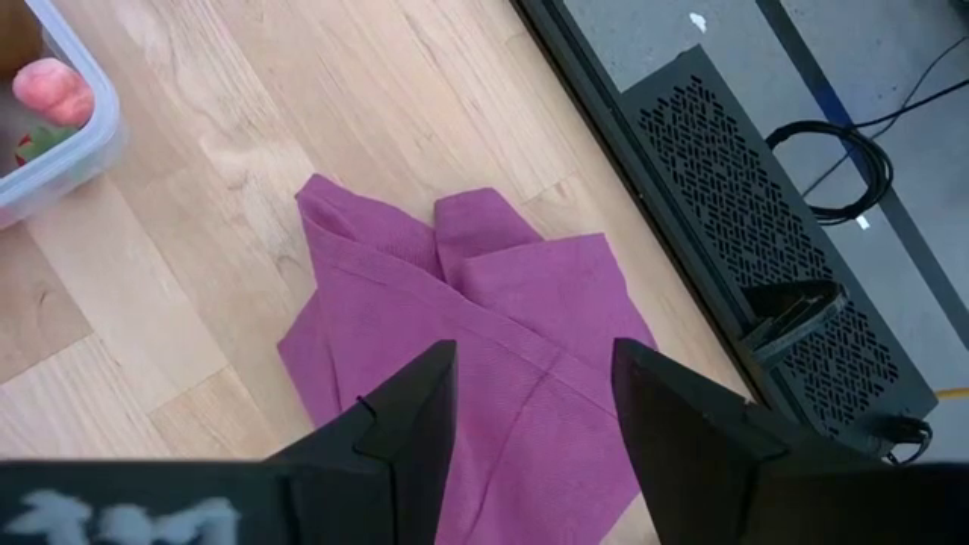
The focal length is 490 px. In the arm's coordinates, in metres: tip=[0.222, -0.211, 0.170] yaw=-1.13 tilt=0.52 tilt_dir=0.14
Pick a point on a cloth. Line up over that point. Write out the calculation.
Cloth: at (485, 326)
Spot straight below the gripper: (453, 349)
Error right in the image ≈ 0.012 m
Error up in the image ≈ 0.012 m
Image right, in the arm's axes = (cos(yaw), sin(yaw)) = (cos(-1.13), sin(-1.13)) = (0.427, -0.904)
Image up, in the arm's axes = (-sin(yaw), cos(yaw)) = (0.904, 0.427)
Move = error right × image right + error up × image up = 0.012 × (0.427, -0.904) + 0.012 × (0.904, 0.427) = (0.016, -0.006) m
Target = tip + move = (0.222, -0.211) + (0.016, -0.006) = (0.238, -0.217) m
Length of the move = √(0.016² + (-0.006)²) = 0.017 m
Lined up already (within 0.02 m)? 0.017 < 0.02, so yes
